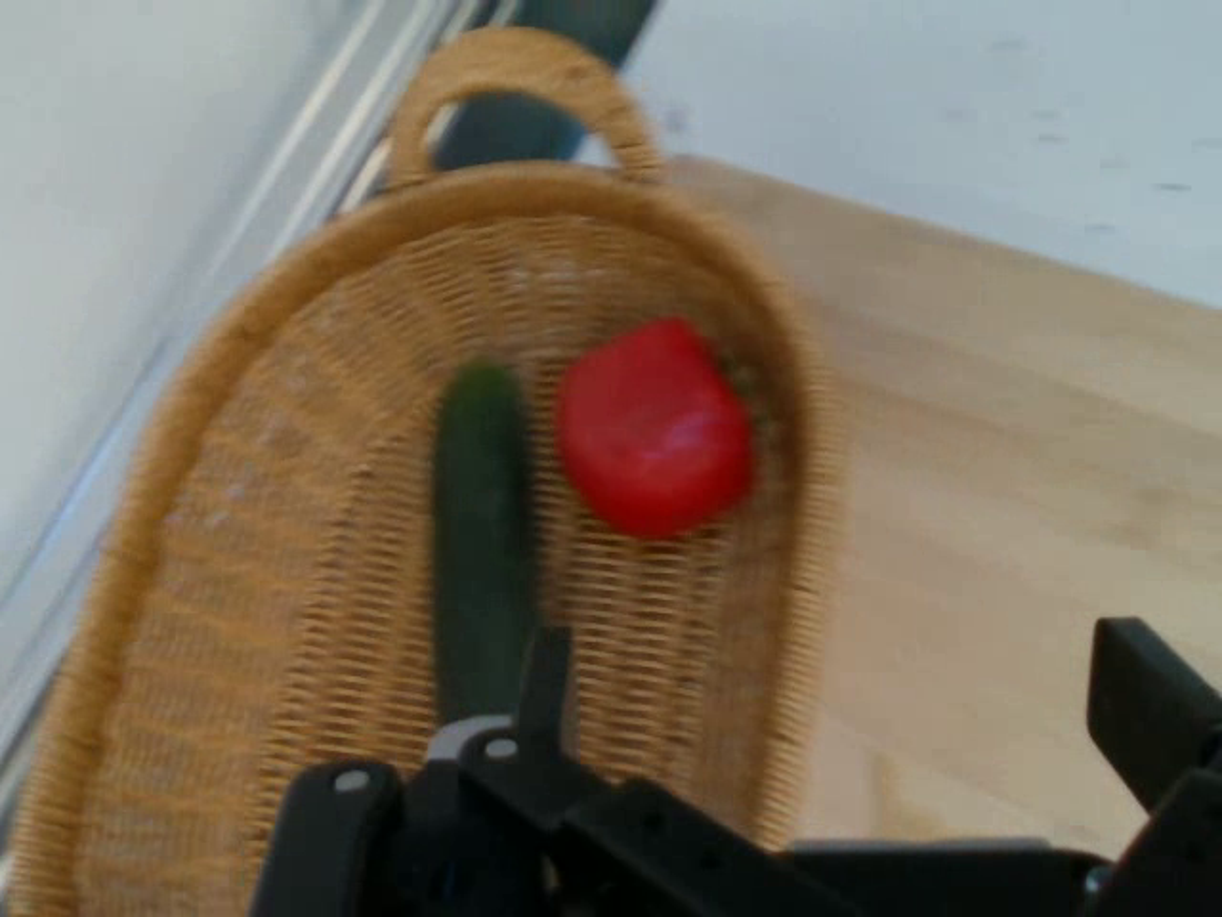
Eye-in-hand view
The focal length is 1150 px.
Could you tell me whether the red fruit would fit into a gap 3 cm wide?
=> No.
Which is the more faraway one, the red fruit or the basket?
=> The basket sits farther back.
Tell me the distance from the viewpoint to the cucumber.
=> Estimated at 41 cm.
